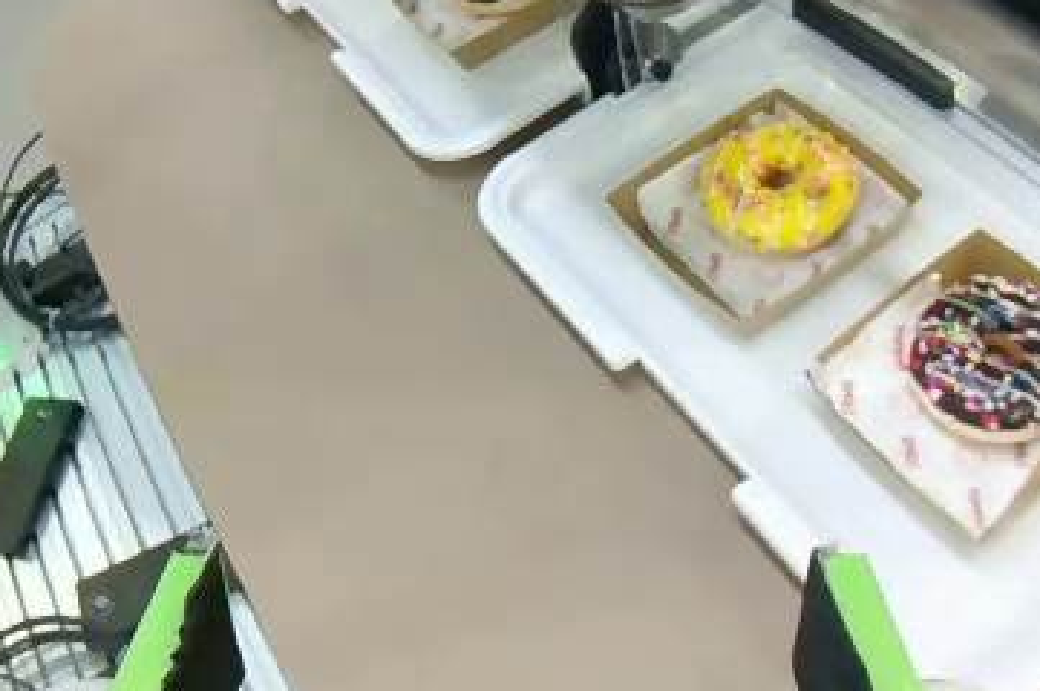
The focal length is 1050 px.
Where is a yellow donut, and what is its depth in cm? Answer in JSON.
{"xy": [779, 188], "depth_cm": 60.5}
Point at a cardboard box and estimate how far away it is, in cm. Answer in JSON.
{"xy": [623, 197], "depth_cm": 63.7}
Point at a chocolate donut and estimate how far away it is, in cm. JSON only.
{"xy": [995, 352], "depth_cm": 48.3}
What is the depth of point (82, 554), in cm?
78.7
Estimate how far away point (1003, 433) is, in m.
0.466
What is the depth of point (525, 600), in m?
0.523
